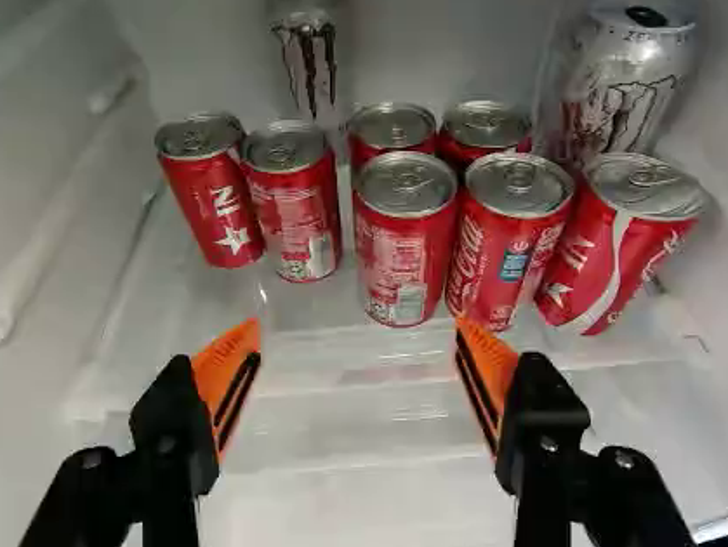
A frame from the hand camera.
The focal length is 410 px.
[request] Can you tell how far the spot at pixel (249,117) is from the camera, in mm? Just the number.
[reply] 401
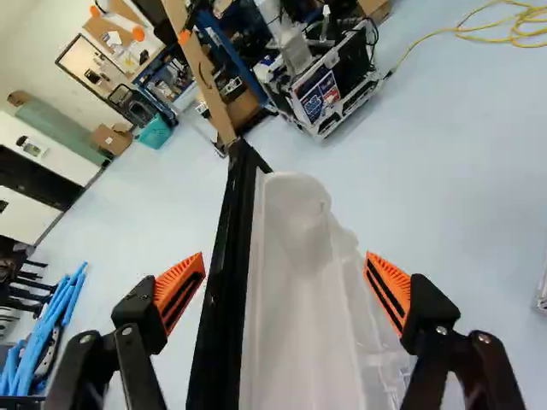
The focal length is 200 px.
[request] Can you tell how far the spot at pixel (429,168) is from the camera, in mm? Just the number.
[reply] 960
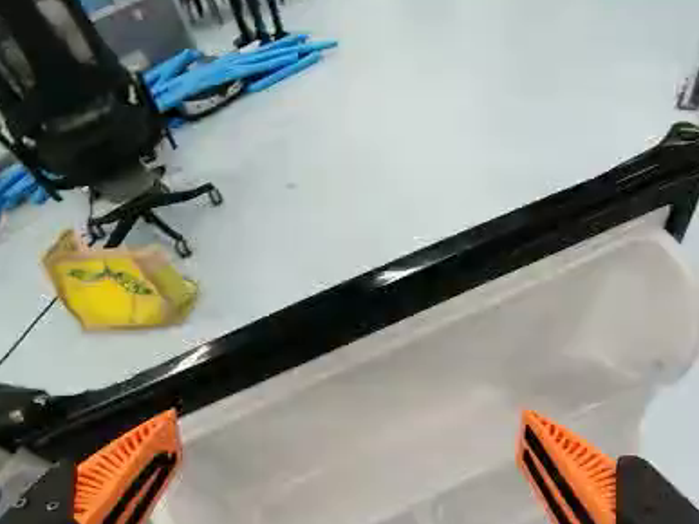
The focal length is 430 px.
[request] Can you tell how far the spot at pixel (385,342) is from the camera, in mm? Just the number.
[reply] 274
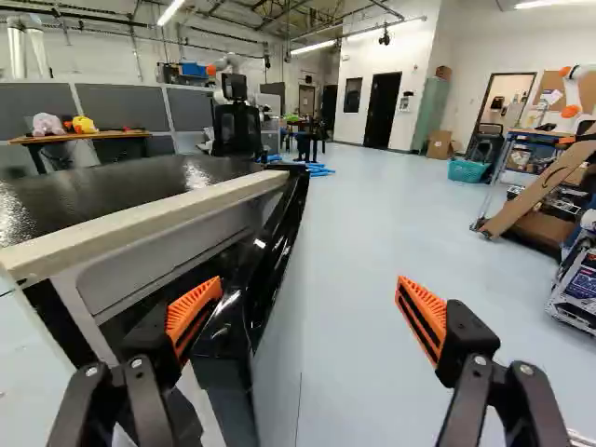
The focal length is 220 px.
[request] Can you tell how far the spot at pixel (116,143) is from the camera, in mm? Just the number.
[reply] 2415
